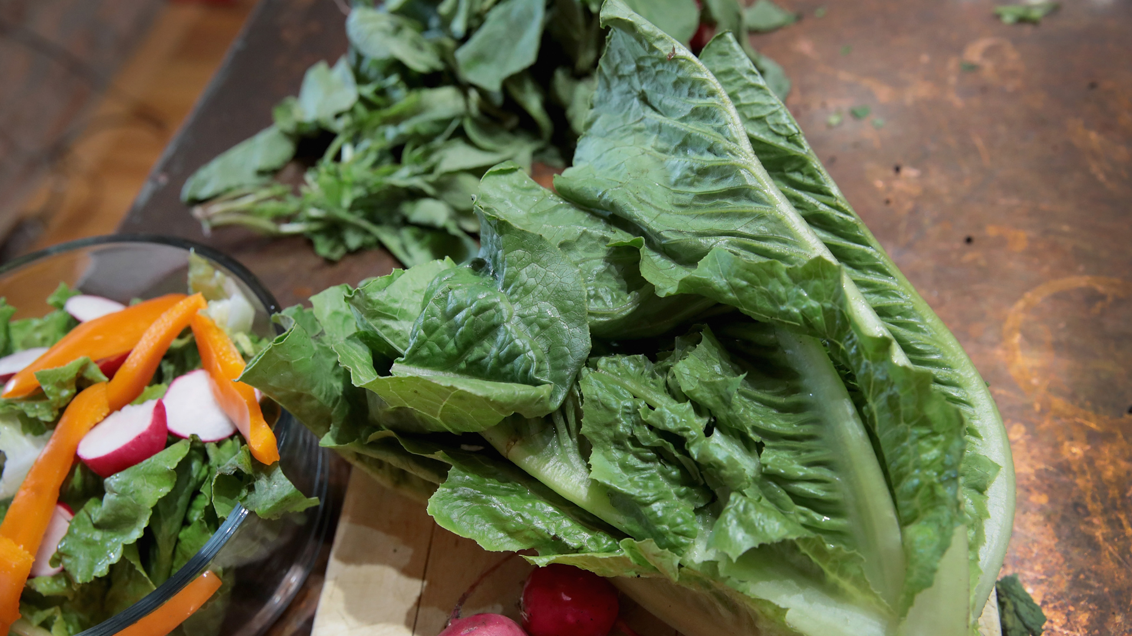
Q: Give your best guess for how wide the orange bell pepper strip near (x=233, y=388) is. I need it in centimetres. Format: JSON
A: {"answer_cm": 1.2}
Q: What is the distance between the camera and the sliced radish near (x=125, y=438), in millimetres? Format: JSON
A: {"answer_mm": 266}
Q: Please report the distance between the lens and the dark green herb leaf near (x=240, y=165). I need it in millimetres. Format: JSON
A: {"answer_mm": 424}
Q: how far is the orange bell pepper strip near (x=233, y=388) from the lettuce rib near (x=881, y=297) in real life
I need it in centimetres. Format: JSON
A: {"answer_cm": 20.9}
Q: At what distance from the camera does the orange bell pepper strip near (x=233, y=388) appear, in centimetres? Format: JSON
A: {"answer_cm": 26.6}
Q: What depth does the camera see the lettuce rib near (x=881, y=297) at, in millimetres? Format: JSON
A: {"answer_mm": 239}
